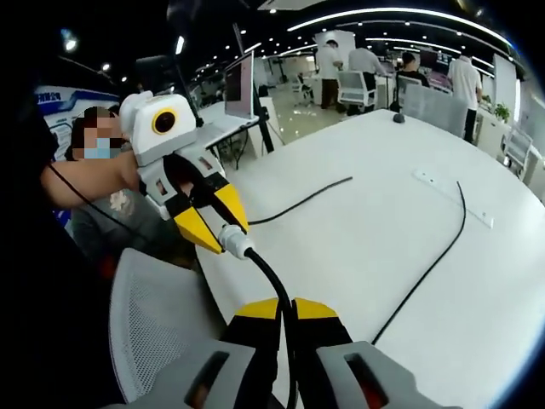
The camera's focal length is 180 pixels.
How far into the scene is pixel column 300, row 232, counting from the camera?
around 36.3 cm

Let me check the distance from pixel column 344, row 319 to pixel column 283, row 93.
around 570.3 cm

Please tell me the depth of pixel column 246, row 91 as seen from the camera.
around 49.9 cm

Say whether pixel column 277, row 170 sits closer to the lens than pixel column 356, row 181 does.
no

